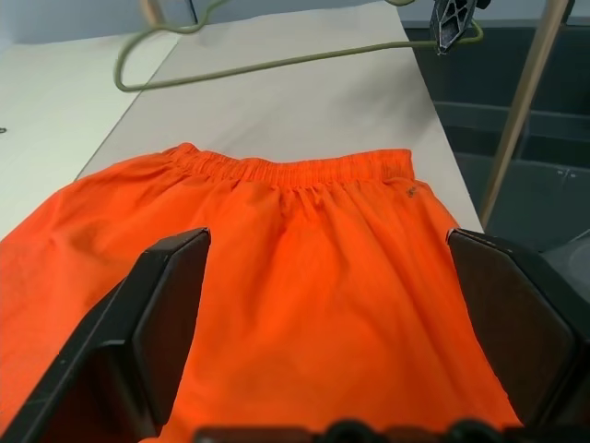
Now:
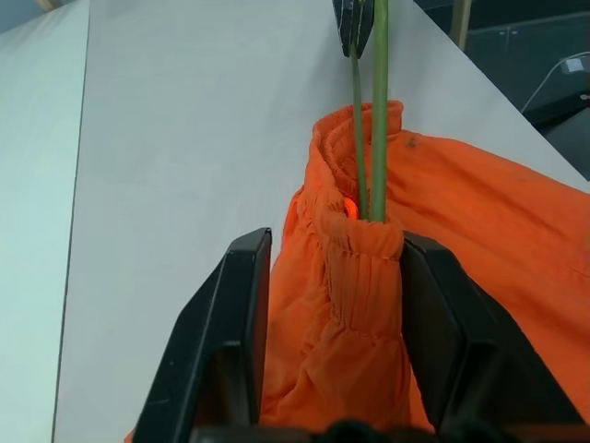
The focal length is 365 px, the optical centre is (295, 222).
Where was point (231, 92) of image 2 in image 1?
[248, 123]
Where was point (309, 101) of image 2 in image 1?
[304, 146]
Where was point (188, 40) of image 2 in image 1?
[239, 76]
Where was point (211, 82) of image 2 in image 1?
[237, 111]
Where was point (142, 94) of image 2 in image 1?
[181, 104]
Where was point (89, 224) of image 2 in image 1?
hidden
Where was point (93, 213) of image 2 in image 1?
hidden
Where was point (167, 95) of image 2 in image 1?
[199, 110]
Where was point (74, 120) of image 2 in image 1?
[122, 107]
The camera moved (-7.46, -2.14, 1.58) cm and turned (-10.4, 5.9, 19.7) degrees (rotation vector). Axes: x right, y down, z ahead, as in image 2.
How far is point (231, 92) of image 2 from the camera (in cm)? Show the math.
Match in image 1: (248, 123)
Lens distortion: small
Corrected for the turn = (248, 123) rotated by (10.4, -5.9, -19.7) degrees = (160, 76)
Parallax in x = 160 - 231 = -71 px
Pixels from centre = 160 - 295 = -135 px
Depth = (focal length · move right - pixels from centre · move ahead) / parallax = (365 · (-7.46) - (-135) · 1.58) / (-71) = (-2722.9 - (-213.3)) / (-71) = -2509.6 / (-71) = 35.3 cm
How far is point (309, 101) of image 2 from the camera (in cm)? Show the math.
Match in image 1: (304, 146)
Lens distortion: small
Corrected for the turn = (304, 146) rotated by (10.4, -5.9, -19.7) degrees = (227, 82)
Parallax in x = 227 - 309 = -82 px
Pixels from centre = 227 - 295 = -68 px
Depth = (focal length · move right - pixels from centre · move ahead) / parallax = (365 · (-7.46) - (-68) · 1.58) / (-82) = (-2722.9 - (-107.44)) / (-82) = -2615.46 / (-82) = 31.9 cm
